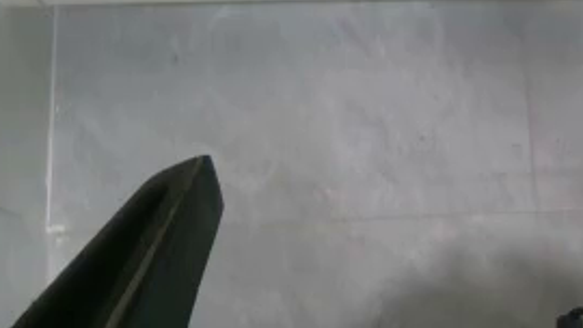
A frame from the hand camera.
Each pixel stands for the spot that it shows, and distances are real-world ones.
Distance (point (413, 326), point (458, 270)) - 8.1 centimetres.
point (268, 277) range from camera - 79.7 centimetres.
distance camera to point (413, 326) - 77.0 centimetres.
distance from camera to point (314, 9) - 85.8 centimetres.
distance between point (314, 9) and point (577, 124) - 34.1 centimetres.
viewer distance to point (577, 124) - 79.9 centimetres.
